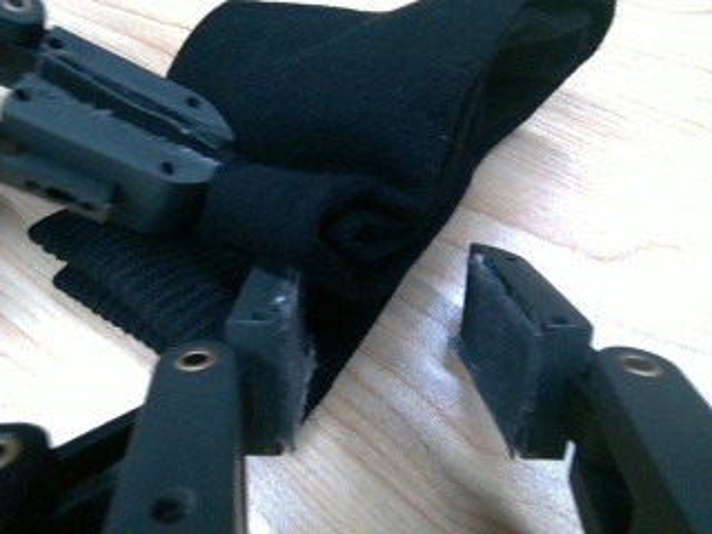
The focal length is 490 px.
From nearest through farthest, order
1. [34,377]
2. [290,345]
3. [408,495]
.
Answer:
[290,345] → [408,495] → [34,377]

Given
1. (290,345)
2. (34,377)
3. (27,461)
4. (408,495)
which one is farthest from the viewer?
(34,377)

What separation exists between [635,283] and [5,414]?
0.496 ft

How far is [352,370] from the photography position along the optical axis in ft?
0.350

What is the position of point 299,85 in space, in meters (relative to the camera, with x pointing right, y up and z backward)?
(-0.011, 0.034, -0.089)

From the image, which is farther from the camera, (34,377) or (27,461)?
(34,377)

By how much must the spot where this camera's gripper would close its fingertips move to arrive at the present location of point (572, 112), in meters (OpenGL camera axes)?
(0.056, 0.051, -0.027)

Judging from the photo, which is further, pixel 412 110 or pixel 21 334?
pixel 21 334

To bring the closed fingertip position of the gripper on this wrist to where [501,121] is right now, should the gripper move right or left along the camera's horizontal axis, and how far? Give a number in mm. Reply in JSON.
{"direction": "right", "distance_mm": 29}

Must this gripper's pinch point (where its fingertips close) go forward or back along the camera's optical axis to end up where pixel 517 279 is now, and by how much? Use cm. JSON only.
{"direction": "back", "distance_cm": 3.6}

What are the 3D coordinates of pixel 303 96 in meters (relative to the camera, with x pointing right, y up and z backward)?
(-0.010, 0.031, -0.089)

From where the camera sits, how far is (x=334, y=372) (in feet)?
0.338

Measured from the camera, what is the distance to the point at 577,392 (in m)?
0.062

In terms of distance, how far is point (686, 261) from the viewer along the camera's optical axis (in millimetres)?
113

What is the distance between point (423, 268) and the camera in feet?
0.393

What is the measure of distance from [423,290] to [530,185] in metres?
0.042

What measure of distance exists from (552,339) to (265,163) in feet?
0.204

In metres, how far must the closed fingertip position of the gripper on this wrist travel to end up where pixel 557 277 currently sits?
0.041

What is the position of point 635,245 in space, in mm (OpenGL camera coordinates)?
(67, 5, -117)

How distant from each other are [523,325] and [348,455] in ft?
0.167

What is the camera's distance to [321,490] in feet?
0.319

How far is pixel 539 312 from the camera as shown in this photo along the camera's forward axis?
2.64 inches

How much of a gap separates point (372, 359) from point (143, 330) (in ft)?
0.166

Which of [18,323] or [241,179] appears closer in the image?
[241,179]

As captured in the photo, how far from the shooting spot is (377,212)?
0.282 ft

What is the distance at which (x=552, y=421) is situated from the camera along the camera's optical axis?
6.7 centimetres

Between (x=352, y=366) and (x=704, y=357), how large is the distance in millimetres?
74
